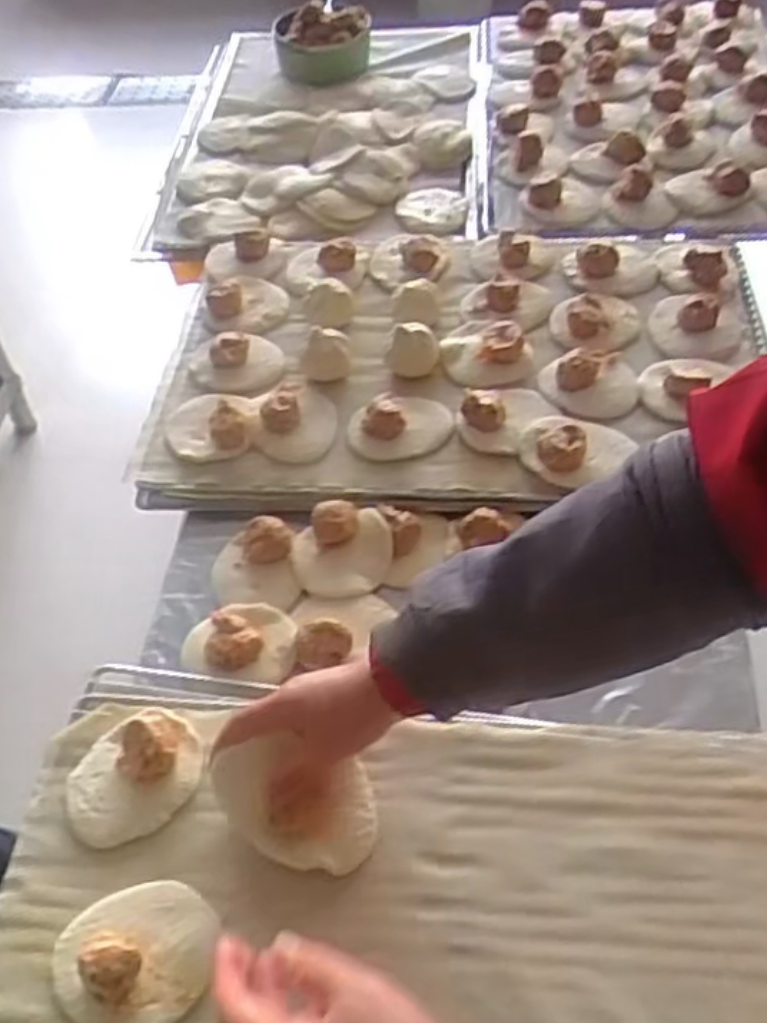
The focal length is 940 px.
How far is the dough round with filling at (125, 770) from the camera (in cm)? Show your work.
Edge pixels: (190, 721), (74, 838)
Actual size ~ 11.7 cm
Size in the image = sqrt((190 - 74)**2 + (838 - 721)**2) = 165 px
Depth = focal length * actual size / size in the image = 940 * 11.7 / 165 = 66.7 cm
